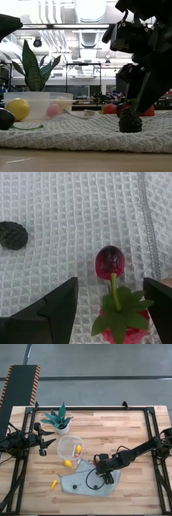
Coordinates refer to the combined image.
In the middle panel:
To line up with the blackberry at (10, 235), the gripper must shift left.
Measured from the fingertips, the dark red cherry at (110, 261) is 0.02 metres away.
For the fingertips to be even with the blackberry at (10, 235), the arm must advance 0.02 metres.
The up/down offset of the blackberry at (10, 235) from the tool axis, in the end effector's frame, is 0.03 metres up.
